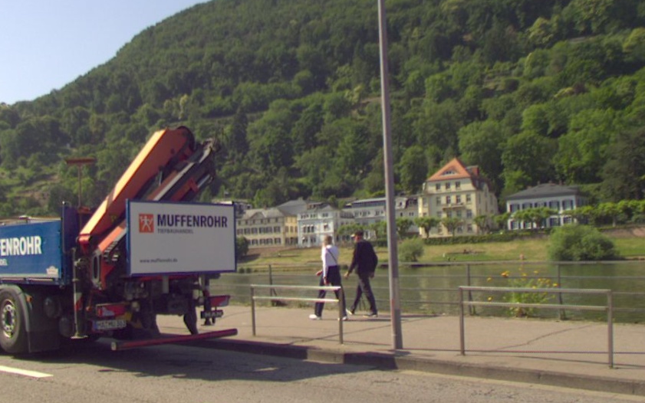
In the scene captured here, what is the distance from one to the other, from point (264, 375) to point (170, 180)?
10.0 ft

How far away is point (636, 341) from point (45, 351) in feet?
29.0

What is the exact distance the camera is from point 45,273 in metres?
10.8

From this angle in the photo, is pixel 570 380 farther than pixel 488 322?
No

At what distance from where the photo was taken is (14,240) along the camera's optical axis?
11251 mm

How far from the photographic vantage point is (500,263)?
50.2 ft

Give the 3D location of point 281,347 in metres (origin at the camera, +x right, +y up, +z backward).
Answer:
(-0.66, -2.23, -11.97)

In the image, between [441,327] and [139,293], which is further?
[441,327]

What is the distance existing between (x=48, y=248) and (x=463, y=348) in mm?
5981

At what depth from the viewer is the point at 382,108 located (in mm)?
11510

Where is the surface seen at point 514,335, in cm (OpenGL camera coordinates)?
(312, -217, -1312)

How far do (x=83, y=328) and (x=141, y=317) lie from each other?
2.63ft

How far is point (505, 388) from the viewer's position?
898 centimetres

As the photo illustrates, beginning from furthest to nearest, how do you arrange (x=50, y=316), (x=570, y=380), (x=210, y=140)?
(x=210, y=140) → (x=50, y=316) → (x=570, y=380)

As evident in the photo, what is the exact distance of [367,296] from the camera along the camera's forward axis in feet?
52.6

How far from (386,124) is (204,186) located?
111 inches

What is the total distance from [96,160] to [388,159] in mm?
4246

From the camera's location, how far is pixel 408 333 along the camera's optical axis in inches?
539

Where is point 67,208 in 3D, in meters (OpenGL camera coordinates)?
(-3.57, -0.08, -10.39)

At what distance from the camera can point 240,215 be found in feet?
37.5

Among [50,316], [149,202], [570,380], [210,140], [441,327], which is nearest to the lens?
[570,380]

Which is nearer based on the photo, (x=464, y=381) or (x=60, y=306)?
(x=464, y=381)

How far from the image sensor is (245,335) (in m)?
13.8
